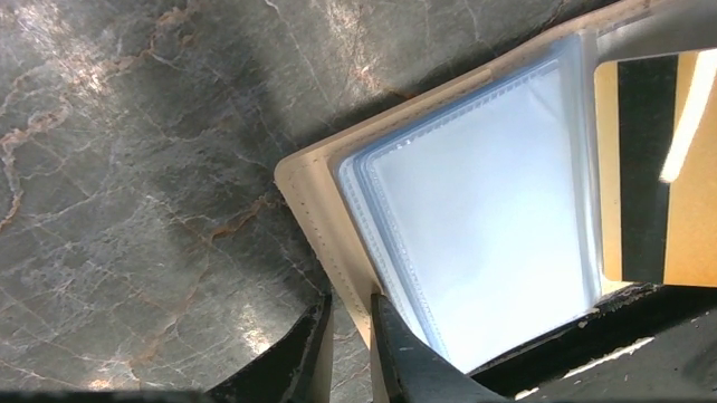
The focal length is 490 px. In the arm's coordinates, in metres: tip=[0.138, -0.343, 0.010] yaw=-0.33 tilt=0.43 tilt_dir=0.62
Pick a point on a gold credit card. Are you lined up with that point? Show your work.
Gold credit card: at (705, 111)
Going straight down, the gripper lands at: (346, 300)
Error right in the image ≈ 0.086 m
Error up in the image ≈ 0.059 m
Image right, in the arm's axes = (cos(yaw), sin(yaw)) = (cos(-0.33), sin(-0.33)) = (0.946, -0.324)
Image up, in the arm's axes = (-sin(yaw), cos(yaw)) = (0.324, 0.946)
Move = error right · image right + error up · image up = 0.086 · (0.946, -0.324) + 0.059 · (0.324, 0.946) = (0.100, 0.028) m
Goal = tip + move = (0.138, -0.343) + (0.100, 0.028) = (0.238, -0.315) m
Distance to move = √(0.100² + 0.028²) = 0.104 m
Lined up (within 0.02 m)? 0.104 ≥ 0.02, so no
